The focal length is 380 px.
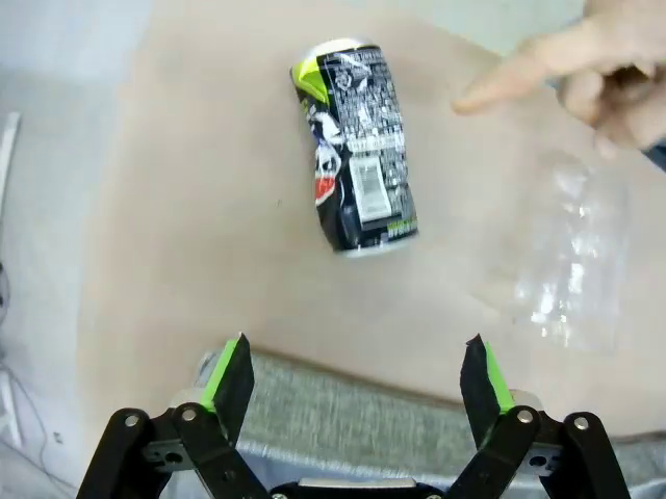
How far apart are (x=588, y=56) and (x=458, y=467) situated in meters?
0.24

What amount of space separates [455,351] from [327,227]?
140 mm

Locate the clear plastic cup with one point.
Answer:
(571, 260)

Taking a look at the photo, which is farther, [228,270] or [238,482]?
[228,270]

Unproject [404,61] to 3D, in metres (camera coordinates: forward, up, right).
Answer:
(0.217, 0.123, 0.043)

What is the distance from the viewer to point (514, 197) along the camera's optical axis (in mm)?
242

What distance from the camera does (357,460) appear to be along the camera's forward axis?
0.19 meters

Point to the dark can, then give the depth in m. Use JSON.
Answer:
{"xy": [359, 160], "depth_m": 0.191}

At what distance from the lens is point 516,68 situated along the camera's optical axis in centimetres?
13.9

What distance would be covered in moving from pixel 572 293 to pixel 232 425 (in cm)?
27.2

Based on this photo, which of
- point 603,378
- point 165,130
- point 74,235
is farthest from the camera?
point 74,235

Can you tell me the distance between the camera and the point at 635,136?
14.0 centimetres

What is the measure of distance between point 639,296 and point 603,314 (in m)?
0.05

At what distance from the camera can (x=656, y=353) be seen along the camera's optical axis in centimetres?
29.0

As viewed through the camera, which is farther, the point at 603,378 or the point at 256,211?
the point at 603,378

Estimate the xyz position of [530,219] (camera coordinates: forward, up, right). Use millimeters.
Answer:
(246, 25, 138)

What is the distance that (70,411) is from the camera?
4.051ft

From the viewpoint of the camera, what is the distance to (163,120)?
21.6cm

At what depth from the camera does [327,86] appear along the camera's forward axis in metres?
0.18
